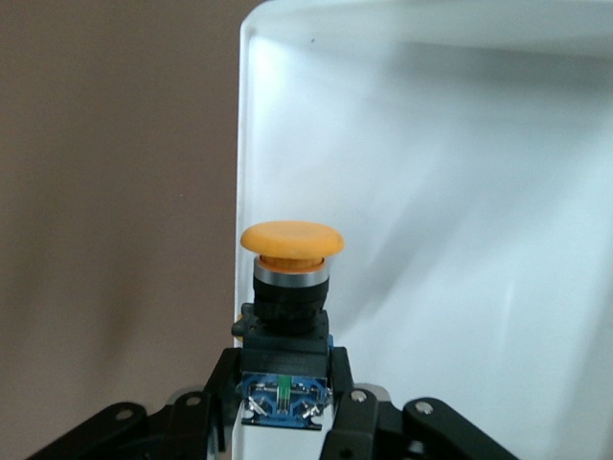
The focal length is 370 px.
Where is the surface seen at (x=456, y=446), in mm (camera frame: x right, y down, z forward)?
(37, 53, 91)

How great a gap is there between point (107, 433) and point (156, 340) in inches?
11.14

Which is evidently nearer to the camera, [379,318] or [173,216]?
[379,318]

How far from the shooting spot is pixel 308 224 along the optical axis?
17.2 cm

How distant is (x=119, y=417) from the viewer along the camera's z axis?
105mm

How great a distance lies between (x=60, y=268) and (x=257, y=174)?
23.0cm

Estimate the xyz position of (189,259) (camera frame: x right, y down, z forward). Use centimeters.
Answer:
(-10.9, 2.5, 33.6)

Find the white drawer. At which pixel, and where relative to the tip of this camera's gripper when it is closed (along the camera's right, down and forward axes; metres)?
(460,192), offset (0.119, -0.088, 0.100)

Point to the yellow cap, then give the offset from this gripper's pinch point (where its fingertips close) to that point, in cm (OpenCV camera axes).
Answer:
(290, 240), offset (0.4, -5.6, -1.5)

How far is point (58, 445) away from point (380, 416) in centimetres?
8.8

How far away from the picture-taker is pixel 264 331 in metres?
0.15

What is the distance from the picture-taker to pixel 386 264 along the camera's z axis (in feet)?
0.90

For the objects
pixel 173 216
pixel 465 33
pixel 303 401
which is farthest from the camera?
pixel 173 216

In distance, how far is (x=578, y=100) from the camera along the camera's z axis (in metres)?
0.25

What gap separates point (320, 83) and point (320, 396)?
203 millimetres

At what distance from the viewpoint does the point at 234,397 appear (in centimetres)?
14.2

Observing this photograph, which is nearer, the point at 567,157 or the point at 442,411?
the point at 442,411

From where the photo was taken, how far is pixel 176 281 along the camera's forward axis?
0.34m

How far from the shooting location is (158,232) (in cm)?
33.5
